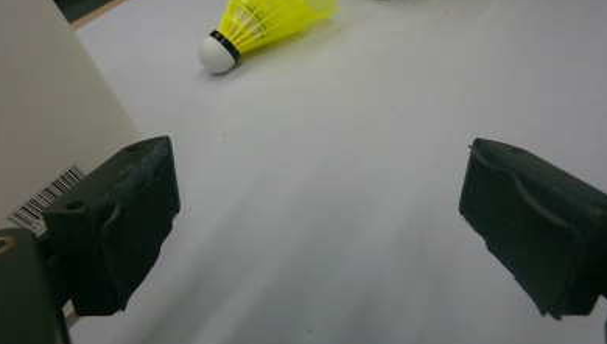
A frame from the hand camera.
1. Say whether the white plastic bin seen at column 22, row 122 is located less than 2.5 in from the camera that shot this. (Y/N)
N.
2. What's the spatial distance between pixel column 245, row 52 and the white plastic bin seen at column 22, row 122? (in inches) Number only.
6.6
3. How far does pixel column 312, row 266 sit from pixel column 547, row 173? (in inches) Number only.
3.6
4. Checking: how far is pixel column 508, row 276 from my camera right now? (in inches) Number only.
5.0
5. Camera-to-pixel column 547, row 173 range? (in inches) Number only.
2.9
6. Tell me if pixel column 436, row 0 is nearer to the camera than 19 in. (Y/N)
Y.
